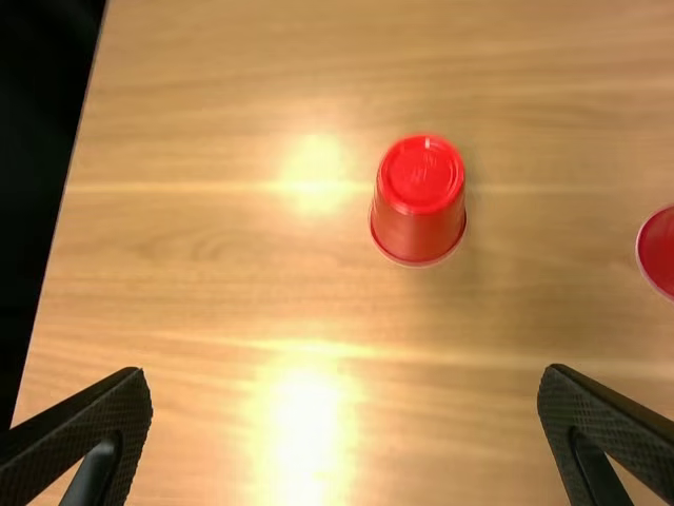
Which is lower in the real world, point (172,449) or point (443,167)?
Point (172,449)
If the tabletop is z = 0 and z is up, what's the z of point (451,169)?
About 4.4 in
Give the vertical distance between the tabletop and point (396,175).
About 4.4 in
